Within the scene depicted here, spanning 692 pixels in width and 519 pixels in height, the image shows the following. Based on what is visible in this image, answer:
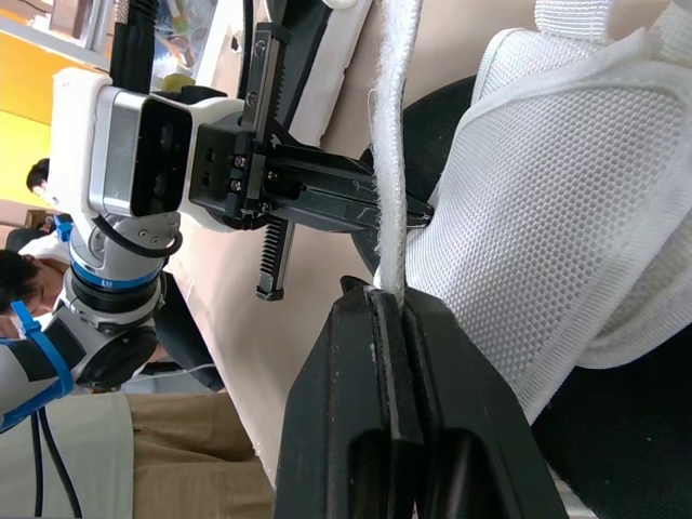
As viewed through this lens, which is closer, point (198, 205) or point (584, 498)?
point (584, 498)

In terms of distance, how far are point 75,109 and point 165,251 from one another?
13.2 cm

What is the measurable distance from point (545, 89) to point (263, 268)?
0.143m

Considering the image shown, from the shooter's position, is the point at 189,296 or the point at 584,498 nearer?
the point at 584,498

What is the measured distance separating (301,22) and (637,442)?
1.017 ft

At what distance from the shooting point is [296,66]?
0.298 m

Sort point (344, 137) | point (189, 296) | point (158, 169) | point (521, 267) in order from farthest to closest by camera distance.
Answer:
1. point (189, 296)
2. point (344, 137)
3. point (158, 169)
4. point (521, 267)

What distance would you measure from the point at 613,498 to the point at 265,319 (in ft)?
0.850

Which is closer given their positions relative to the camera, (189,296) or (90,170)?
(90,170)

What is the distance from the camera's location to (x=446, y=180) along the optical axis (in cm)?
16.1

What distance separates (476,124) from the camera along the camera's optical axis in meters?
0.152

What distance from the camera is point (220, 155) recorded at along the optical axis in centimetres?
17.4

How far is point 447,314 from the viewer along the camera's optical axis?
0.076 metres

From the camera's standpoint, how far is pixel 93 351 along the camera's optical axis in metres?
0.299

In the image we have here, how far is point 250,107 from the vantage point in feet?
0.579

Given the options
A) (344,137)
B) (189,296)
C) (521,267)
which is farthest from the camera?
(189,296)

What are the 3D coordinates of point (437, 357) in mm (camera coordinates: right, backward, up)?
(14, -65, -15)

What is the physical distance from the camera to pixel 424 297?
80 mm

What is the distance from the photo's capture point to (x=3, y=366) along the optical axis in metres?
0.265

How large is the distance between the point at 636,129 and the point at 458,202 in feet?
0.184

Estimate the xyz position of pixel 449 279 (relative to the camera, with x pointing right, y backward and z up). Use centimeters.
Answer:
(3.1, -13.0, -0.6)

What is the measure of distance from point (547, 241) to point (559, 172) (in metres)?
0.020

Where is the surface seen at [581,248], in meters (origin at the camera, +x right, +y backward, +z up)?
(0.055, -0.100, 0.003)
